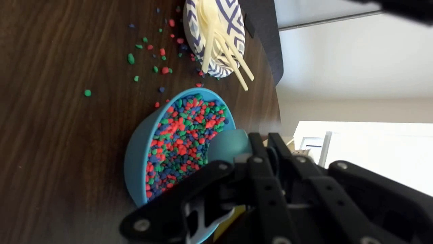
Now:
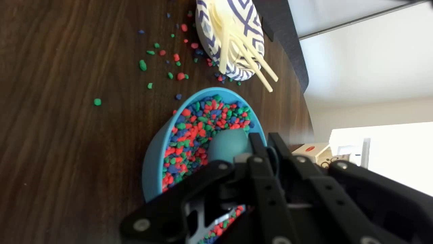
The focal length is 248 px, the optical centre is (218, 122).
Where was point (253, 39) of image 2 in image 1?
[235, 38]
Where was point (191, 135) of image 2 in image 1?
[172, 129]
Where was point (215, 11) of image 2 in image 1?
[202, 9]
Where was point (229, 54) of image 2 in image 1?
[212, 51]
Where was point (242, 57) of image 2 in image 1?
[223, 53]
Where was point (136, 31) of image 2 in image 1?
[126, 25]
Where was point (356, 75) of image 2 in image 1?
[326, 72]
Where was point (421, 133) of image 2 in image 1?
[375, 131]
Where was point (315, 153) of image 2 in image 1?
hidden
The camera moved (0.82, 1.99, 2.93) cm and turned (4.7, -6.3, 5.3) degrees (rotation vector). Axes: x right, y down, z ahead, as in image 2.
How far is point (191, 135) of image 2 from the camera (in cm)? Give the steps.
Same point in image 1: (172, 129)
Lens distortion: small
Without the rotation = (172, 129) rotated by (-4.7, 6.3, -5.3) degrees = (201, 152)
Parallax in y = 152 − 135 = 17 px
Pixels from centre = 152 − 122 = 30 px
Depth = (focal length × move down − pixels from centre × move ahead) ÷ parallax = (248 × 1.99 − 30 × 2.93) ÷ 17 = (493.52 − 87.9) ÷ 17 = 405.62 ÷ 17 = 23.9 cm
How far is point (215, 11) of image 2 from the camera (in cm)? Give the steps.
Same point in image 1: (202, 9)
Lens distortion: small
Without the rotation = (202, 9) rotated by (-4.7, 6.3, -5.3) degrees = (220, 34)
Parallax in y = 34 − 11 = 23 px
Pixels from centre = 34 − 122 = -88 px
Depth = (focal length × move down − pixels from centre × move ahead) ÷ parallax = (248 × 1.99 − (-88) × 2.93) ÷ 23 = (493.52 − (-257.84)) ÷ 23 = 751.36 ÷ 23 = 32.7 cm
